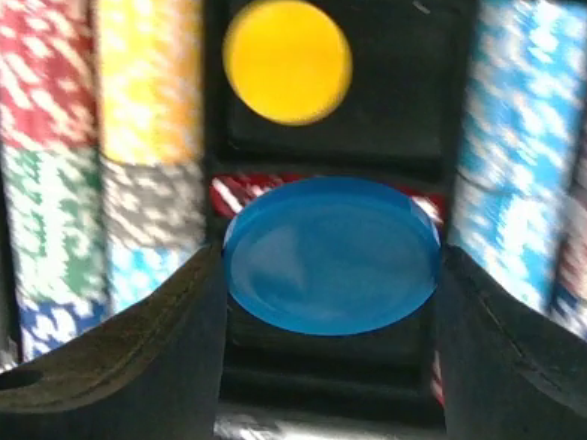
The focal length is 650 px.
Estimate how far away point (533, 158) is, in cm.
22.8
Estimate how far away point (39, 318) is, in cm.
27.5
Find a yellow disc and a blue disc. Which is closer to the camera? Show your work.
Yellow disc: pixel (286, 51), depth ≈ 26.1 cm
Blue disc: pixel (333, 246), depth ≈ 14.1 cm
Comparison: 14.1 < 26.1
Answer: blue disc
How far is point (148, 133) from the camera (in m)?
0.244
